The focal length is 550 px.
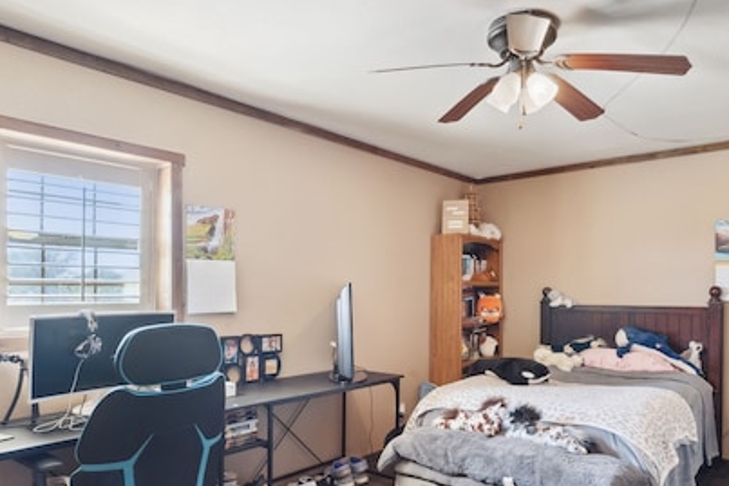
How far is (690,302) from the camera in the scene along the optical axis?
4.10 meters

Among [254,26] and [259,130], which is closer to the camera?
[254,26]

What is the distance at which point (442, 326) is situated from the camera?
4.76m

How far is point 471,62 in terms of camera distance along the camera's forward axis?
2.79 metres

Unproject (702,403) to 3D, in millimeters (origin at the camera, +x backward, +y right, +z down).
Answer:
(-3461, 2319, 1102)

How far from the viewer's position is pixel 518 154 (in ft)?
15.0

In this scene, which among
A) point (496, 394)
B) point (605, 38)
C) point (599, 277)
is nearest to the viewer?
point (605, 38)

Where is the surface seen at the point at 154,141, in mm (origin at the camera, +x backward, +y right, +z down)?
(-3144, -1126, -537)

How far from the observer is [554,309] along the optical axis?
4.80m

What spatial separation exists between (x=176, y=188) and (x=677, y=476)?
3232 millimetres

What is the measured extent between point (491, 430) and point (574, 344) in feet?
6.94

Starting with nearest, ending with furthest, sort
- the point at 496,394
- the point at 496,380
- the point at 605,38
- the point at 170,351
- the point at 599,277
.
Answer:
the point at 170,351 → the point at 605,38 → the point at 496,394 → the point at 496,380 → the point at 599,277

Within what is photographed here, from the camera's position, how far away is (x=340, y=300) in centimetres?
352

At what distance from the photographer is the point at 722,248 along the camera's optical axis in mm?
3980

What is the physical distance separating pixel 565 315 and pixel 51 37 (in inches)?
163

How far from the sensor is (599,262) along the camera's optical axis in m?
4.63

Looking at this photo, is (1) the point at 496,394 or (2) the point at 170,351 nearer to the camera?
(2) the point at 170,351

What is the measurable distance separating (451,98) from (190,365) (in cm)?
215

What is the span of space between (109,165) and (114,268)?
21.5 inches

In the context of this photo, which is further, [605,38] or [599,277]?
[599,277]

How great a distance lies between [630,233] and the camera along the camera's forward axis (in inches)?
176

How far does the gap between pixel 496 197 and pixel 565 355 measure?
1.79 meters

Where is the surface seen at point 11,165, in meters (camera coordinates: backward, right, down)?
(-2.73, -1.62, -0.35)
